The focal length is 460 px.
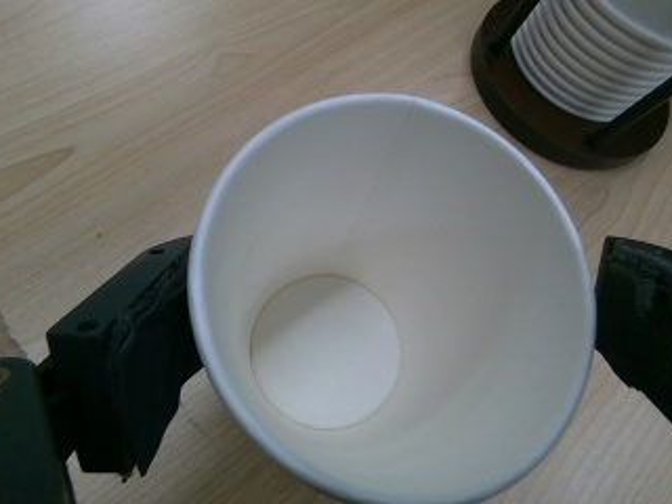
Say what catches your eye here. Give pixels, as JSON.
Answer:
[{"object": "white paper cup", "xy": [383, 292]}]

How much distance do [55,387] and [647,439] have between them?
0.20 metres

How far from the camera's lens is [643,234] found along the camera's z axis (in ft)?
0.69

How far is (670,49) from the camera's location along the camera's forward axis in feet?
0.56

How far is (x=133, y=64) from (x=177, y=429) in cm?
14.6

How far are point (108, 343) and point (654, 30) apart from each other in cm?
20.8

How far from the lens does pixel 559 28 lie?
0.621 feet

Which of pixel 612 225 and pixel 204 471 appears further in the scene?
pixel 612 225

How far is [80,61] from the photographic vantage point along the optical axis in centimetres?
18.8

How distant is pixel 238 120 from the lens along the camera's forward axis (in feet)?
0.63

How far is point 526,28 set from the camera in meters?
0.21

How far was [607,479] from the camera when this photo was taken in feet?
0.54

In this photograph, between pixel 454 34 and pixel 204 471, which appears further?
pixel 454 34

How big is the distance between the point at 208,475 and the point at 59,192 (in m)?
0.11

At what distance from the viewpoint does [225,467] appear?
0.14 m

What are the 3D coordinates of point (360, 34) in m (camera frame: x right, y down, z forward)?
(0.012, -0.106, 0.222)

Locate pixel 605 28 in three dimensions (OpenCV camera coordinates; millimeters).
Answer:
(107, -88, 174)

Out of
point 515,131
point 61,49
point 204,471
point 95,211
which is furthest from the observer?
point 515,131
